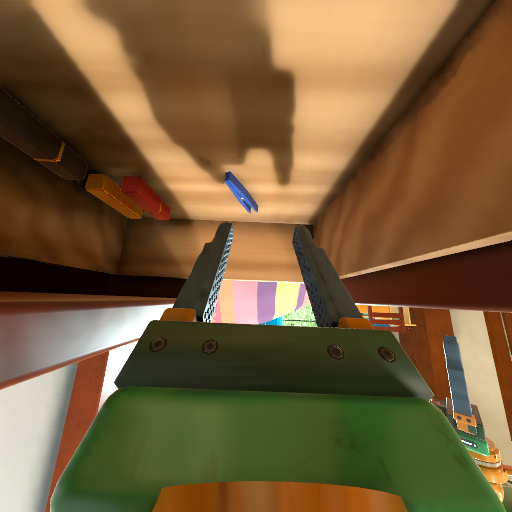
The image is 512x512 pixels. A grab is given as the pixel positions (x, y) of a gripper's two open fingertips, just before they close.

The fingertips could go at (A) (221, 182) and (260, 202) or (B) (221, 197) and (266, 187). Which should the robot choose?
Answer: B

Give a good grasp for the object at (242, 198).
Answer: [[229, 195], [257, 190]]

